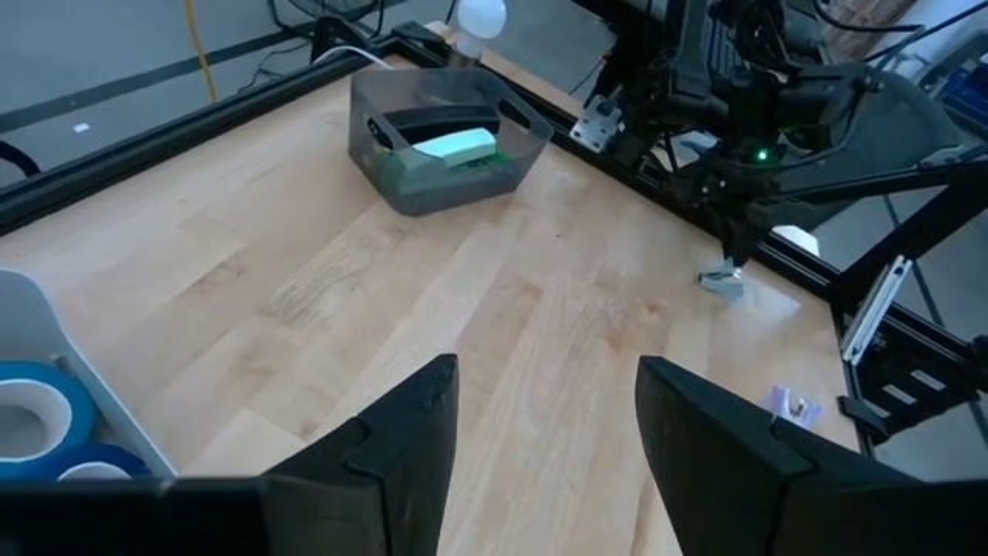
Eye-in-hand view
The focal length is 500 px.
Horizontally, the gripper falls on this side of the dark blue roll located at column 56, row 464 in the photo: right
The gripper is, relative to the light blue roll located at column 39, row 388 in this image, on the right.
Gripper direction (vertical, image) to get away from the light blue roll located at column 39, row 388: up.
